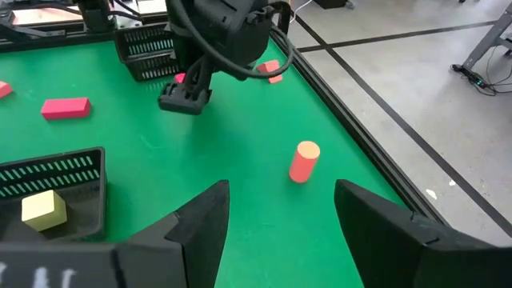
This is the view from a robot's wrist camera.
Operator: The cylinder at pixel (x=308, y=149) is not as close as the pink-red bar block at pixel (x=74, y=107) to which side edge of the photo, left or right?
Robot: left
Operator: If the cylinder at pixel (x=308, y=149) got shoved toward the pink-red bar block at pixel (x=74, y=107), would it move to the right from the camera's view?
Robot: no
